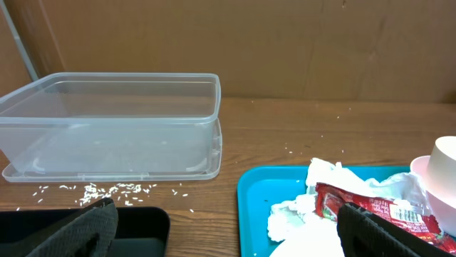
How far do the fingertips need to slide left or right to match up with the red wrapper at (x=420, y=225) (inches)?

For the red wrapper at (x=420, y=225): 8.5 in to the right.

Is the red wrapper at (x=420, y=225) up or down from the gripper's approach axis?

To aim directly at the red wrapper at (x=420, y=225), the end effector must shift, in its own frame, down.

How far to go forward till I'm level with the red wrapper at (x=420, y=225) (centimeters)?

11.5 cm from the fingertips.

